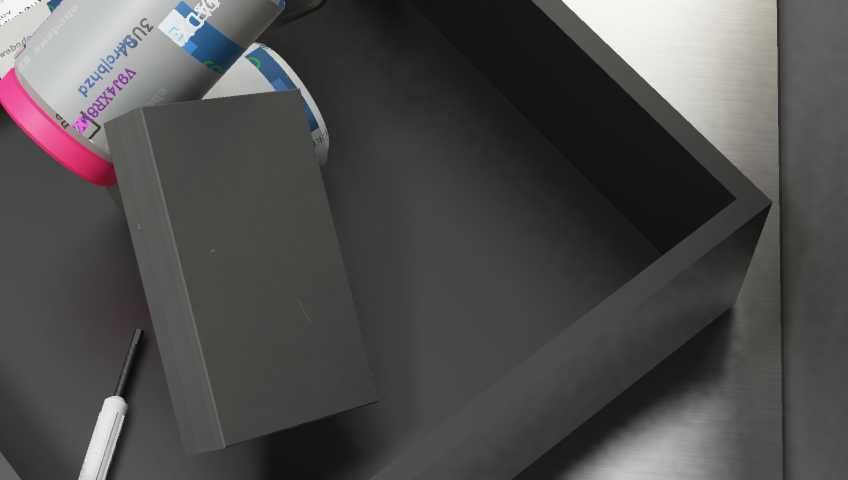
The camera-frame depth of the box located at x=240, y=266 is 34.0 in.
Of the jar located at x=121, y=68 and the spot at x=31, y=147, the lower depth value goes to the jar located at x=121, y=68.
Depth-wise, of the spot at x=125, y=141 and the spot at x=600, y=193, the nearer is the spot at x=125, y=141.
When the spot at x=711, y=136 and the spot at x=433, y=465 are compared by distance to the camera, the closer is the spot at x=433, y=465.
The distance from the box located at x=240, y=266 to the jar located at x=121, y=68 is 4.6 in.
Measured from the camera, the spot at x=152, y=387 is 37.9 in away.
